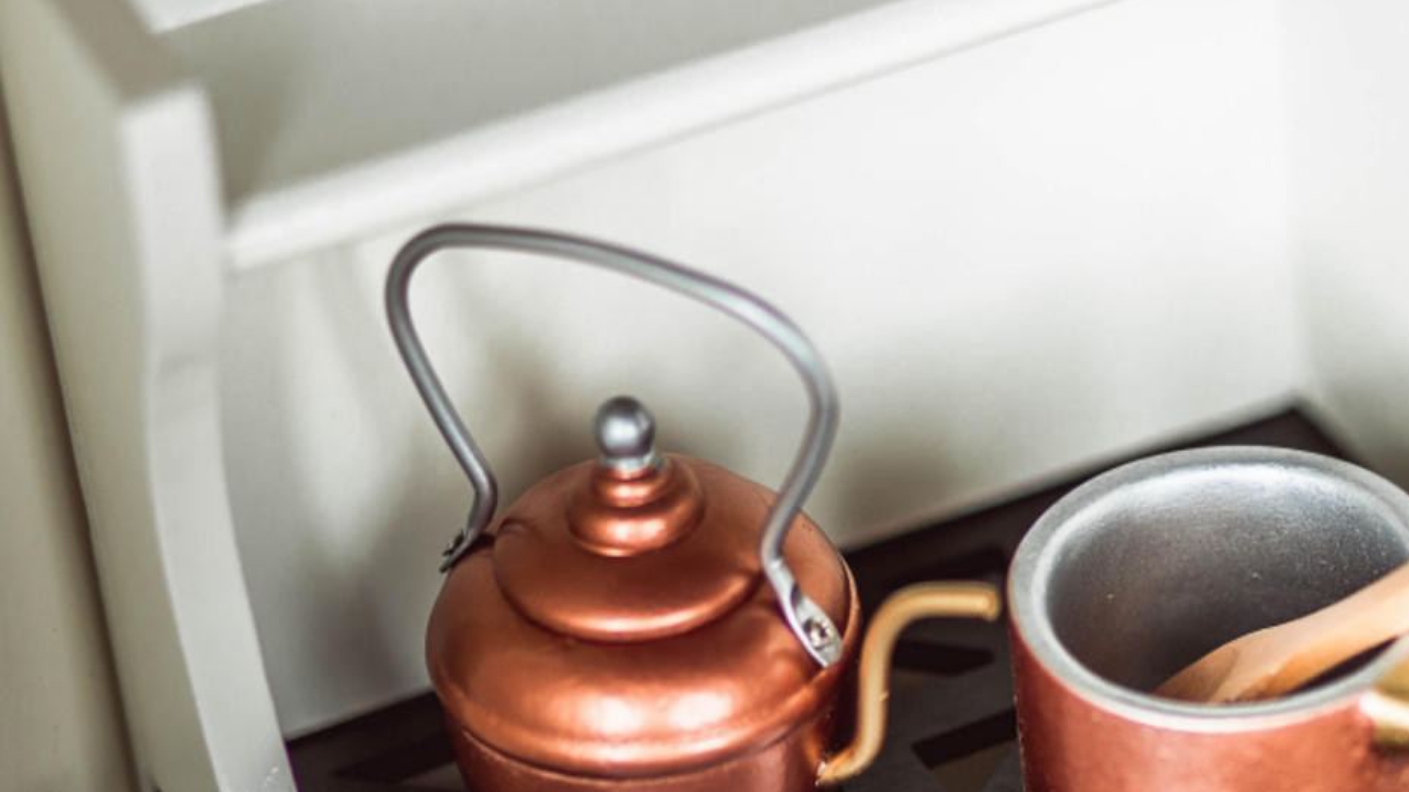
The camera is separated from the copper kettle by 17.7 cm.
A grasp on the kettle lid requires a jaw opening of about 1.1 cm.
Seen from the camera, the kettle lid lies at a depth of 17.8 cm.
